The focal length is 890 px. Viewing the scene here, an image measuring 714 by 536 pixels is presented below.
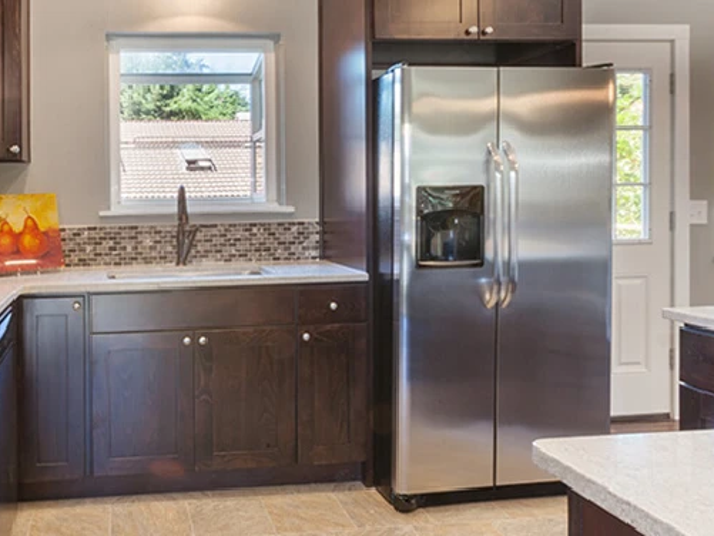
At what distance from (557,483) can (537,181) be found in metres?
1.17

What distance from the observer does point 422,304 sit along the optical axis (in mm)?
3191

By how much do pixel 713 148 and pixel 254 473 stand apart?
2689 millimetres

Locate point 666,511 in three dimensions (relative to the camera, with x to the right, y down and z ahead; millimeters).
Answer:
(294, 231, 837)

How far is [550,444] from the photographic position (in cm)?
111

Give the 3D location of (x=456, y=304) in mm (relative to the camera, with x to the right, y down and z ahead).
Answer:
(363, 132, 3213)

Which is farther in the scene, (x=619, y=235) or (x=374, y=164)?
(x=619, y=235)

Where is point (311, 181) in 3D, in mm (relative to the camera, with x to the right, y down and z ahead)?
(-207, -393, 4045)

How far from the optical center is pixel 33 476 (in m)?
3.24

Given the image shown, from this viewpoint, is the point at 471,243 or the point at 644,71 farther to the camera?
the point at 644,71

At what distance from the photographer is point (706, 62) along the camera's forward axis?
4.30m

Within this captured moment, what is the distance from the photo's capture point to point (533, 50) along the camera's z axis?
12.2 ft

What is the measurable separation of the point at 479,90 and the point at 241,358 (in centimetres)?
132

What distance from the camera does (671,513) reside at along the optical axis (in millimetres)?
828

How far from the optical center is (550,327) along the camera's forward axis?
3286mm

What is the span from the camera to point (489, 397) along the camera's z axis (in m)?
3.25

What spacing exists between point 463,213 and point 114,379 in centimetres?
142

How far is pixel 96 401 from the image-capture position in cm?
327

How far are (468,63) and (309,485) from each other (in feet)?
6.32

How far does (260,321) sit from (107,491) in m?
0.87

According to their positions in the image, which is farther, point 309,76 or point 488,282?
point 309,76
